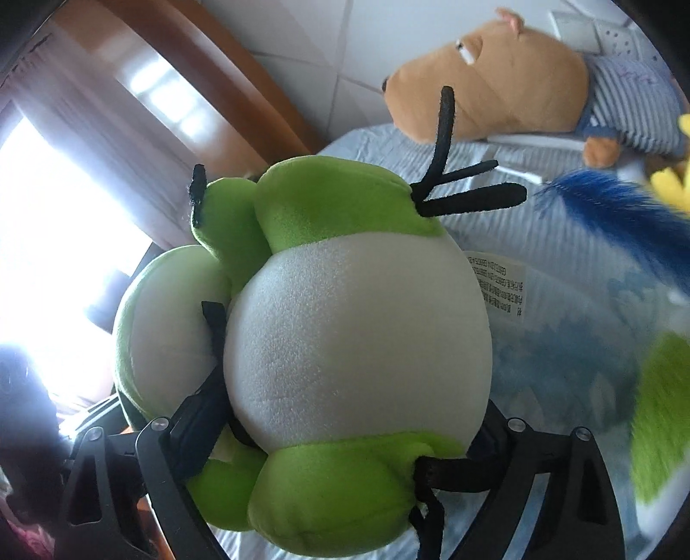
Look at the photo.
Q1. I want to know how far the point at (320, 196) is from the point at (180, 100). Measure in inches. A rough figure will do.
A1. 31 inches

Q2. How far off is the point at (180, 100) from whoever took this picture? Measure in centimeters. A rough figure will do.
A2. 49 centimeters

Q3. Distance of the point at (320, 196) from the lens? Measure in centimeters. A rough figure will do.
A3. 8 centimeters

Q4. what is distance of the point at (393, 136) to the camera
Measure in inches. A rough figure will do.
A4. 16 inches

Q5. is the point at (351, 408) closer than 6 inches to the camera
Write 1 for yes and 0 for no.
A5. 1

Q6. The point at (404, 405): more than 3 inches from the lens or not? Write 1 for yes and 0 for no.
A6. 0

